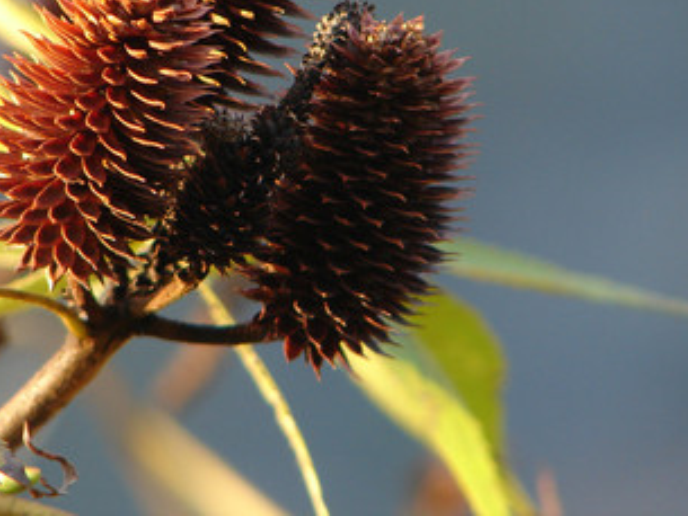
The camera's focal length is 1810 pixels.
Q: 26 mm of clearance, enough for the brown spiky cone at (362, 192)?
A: Yes
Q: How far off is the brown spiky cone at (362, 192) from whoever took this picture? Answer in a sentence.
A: The camera is 161 mm from the brown spiky cone at (362, 192).
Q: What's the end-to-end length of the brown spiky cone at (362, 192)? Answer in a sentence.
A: I'd say 32 mm.
